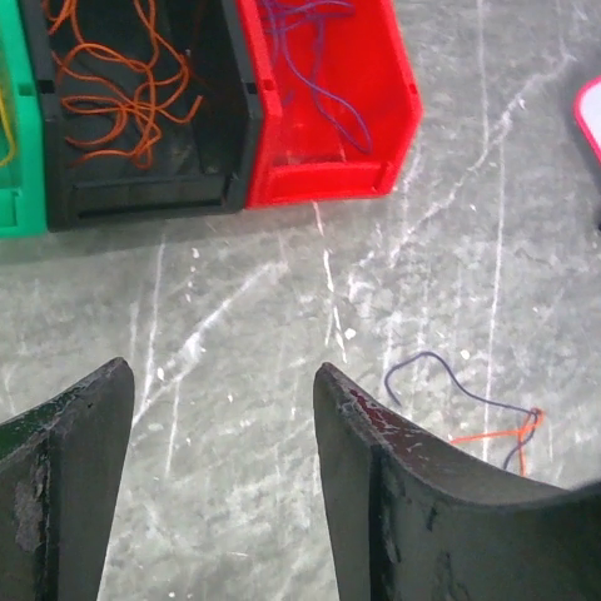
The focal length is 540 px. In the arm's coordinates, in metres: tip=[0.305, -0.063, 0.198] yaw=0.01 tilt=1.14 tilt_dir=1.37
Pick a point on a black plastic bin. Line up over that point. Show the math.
Black plastic bin: at (195, 180)
Where the gripper would land: (103, 394)
Offset right in the image ≈ 0.038 m
Offset up in the image ≈ 0.124 m
Image right, in the arm's axes = (cos(yaw), sin(yaw)) = (cos(0.01), sin(0.01)) = (1.000, 0.010)
Image up, in the arm's axes = (-sin(yaw), cos(yaw)) = (-0.010, 1.000)
Move = offset right × image right + offset up × image up = 0.038 × (1.000, 0.010) + 0.124 × (-0.010, 1.000) = (0.037, 0.124) m
New position = tip + move = (0.305, -0.063) + (0.037, 0.124) = (0.342, 0.061) m
Distance to move = √(0.037² + 0.124²) = 0.129 m
Lined up before moving (within 0.02 m)? 0.129 ≥ 0.02, so no
